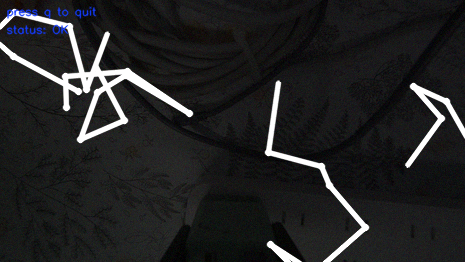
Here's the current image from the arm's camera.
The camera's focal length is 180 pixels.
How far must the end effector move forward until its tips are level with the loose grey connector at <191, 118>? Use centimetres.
about 8.2 centimeters

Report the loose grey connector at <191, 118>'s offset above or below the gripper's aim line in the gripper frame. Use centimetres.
up by 2.6 centimeters

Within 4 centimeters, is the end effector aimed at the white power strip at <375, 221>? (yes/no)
no

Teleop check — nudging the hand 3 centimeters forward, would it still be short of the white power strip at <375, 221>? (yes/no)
no

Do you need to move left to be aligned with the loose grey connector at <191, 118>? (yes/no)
yes

